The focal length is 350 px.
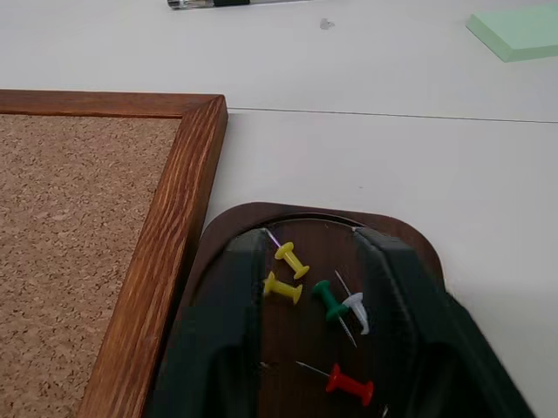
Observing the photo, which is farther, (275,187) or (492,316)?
(275,187)

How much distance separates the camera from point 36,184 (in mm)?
151

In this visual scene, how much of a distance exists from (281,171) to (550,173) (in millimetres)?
135

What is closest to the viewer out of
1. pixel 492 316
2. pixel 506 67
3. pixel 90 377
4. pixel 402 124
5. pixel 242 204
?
pixel 90 377

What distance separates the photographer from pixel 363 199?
0.16 metres

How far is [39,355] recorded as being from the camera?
0.357 feet

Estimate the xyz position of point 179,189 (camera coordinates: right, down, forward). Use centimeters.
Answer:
(-4.1, -0.9, 14.5)

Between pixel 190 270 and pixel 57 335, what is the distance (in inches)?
1.91

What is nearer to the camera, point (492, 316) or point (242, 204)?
point (492, 316)

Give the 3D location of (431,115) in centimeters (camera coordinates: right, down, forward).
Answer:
(9.1, -5.5, 19.8)

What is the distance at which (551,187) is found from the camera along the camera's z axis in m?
0.16

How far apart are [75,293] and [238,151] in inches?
3.93

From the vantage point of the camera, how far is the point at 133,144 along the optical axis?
0.17m

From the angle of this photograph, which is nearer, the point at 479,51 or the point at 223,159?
the point at 223,159

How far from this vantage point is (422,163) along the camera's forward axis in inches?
6.92

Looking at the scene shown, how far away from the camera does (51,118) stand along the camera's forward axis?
0.18 meters

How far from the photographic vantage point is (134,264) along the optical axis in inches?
4.93

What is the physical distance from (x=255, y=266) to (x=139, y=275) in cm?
6.6

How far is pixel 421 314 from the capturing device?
0.06 m

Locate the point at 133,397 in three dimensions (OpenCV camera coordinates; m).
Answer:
(-0.042, 0.056, 0.100)

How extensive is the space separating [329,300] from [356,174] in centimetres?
7.3

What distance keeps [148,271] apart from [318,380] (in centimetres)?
7.0

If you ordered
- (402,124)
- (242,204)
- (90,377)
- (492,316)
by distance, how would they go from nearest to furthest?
(90,377)
(492,316)
(242,204)
(402,124)
